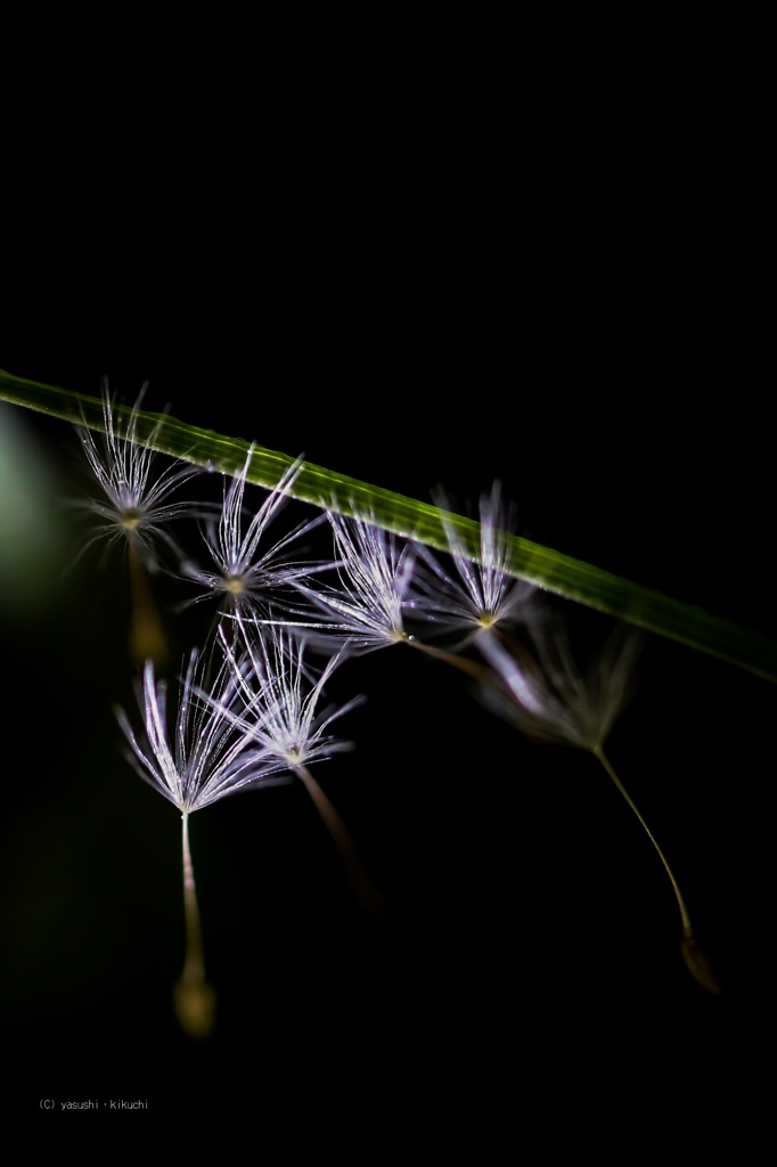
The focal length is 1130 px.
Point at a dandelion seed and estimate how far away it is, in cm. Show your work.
Location: (194, 788)
Endpoints: (194, 654), (197, 1033)
Apparent span = sqrt((197 - 194)^2 + (1033 - 654)^2) = 379 px
Real span ≈ 1.4 cm
Depth = focal length * real span / apparent span = 1130 * 1.4 / 379 = 4.2 cm
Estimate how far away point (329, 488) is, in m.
0.040
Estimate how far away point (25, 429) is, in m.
0.050
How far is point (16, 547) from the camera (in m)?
0.050
